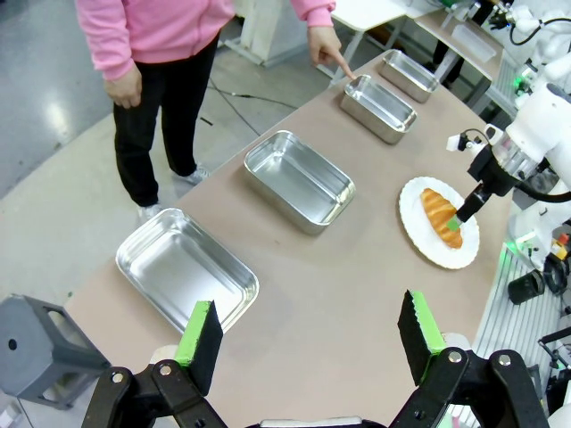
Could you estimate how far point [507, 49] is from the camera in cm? 179.1 cm
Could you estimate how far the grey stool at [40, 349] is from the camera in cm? 67.6 cm
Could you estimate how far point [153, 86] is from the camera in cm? 82.8 cm
